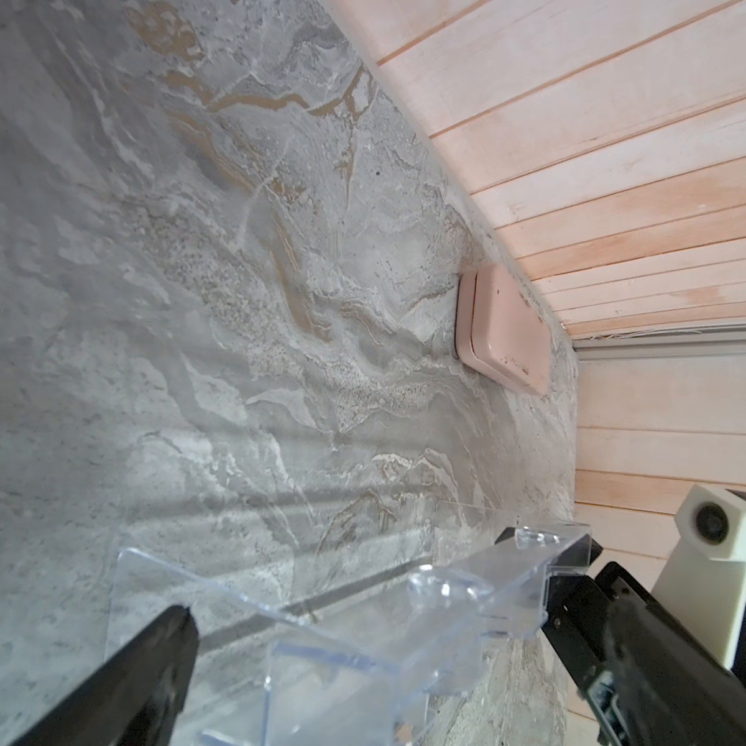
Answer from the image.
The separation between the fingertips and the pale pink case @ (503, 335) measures 9 in.
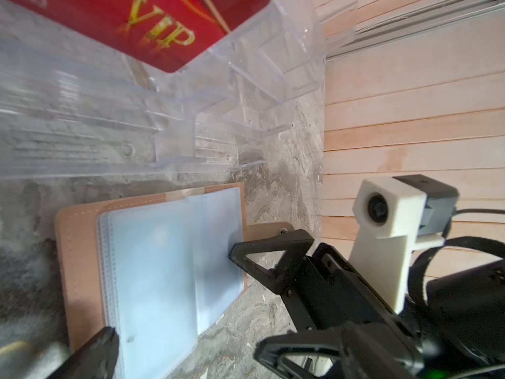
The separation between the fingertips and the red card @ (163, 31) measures 4 in.
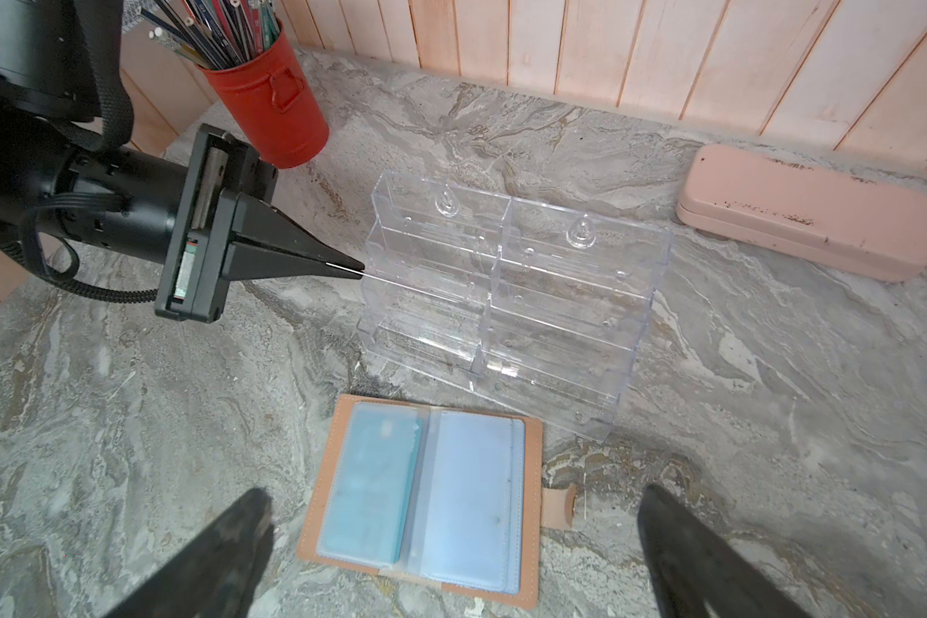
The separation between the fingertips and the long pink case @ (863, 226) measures 15 in.
